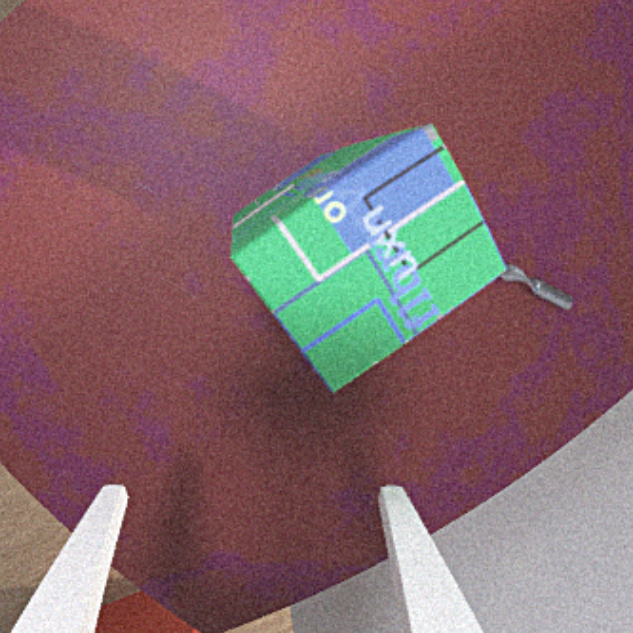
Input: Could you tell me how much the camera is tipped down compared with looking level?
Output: 70°
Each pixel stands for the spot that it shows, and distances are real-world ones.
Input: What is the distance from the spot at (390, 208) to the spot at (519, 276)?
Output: 0.212 m
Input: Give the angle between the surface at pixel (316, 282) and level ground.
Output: 0°
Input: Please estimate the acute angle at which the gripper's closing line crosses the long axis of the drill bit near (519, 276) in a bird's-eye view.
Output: 20°
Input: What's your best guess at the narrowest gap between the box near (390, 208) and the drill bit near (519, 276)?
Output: 0.084 m
